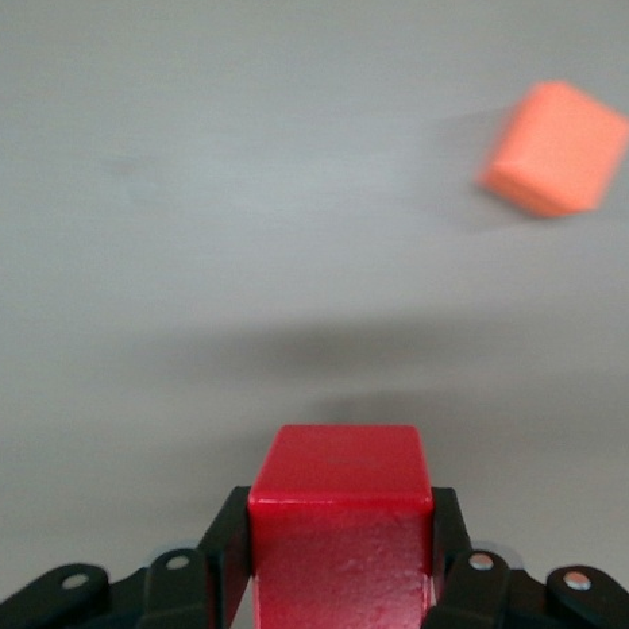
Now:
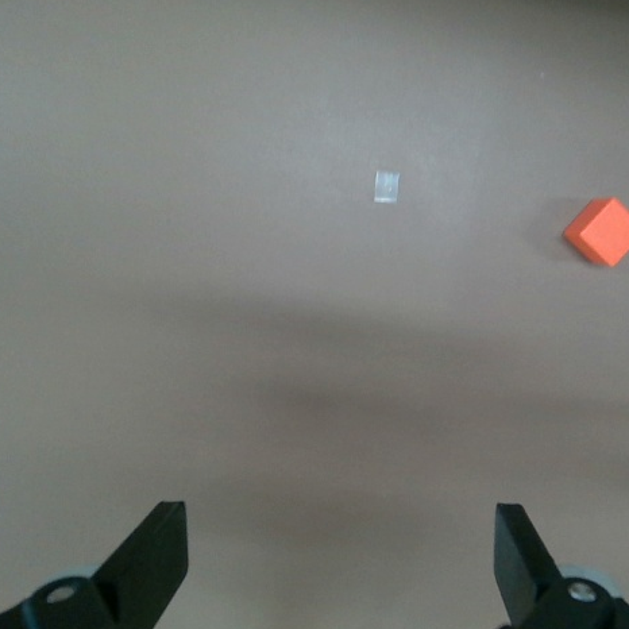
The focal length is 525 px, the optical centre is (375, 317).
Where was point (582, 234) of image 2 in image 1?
[514, 168]
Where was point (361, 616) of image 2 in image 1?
out of view
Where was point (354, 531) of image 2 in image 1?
out of view
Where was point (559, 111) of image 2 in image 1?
out of view
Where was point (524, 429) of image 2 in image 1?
[514, 538]
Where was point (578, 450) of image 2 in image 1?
[616, 544]
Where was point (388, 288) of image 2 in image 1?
[194, 364]
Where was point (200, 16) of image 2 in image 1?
out of view
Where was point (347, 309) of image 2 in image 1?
[132, 423]
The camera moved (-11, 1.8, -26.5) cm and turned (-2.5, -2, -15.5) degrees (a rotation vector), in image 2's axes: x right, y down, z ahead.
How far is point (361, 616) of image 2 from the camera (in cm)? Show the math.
Match in image 1: out of view, so can't triangulate
Estimated depth ≈ 64.5 cm
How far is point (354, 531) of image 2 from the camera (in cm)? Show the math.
Match in image 1: out of view, so can't triangulate
Estimated depth ≈ 62.4 cm
